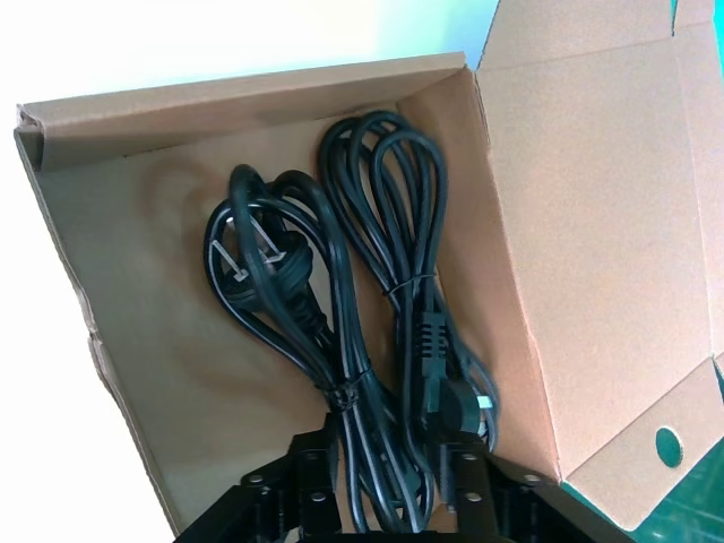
### Report the depth value at the full box at (136,284).
approximately 0.177 metres

### Does the gap between the lens and the surface at (470,51) exceed 0.2 metres?
yes

### how far away is the surface at (195,376) from the camera in this shot
approximately 0.188 metres

### Which is closer to the camera if you compare the surface at (265,380) and the surface at (553,412)?
the surface at (265,380)

### The surface at (700,437) is how far from the camera?
approximately 0.299 metres

